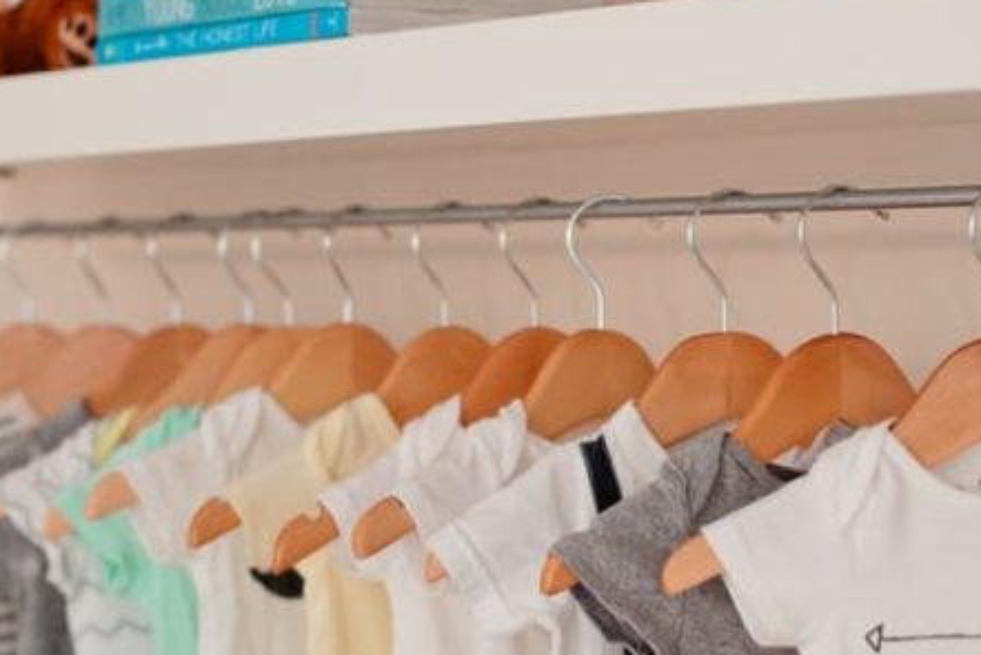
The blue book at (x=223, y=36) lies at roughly 1.96 m from the camera.
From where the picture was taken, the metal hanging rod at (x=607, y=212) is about 1.86 m away.
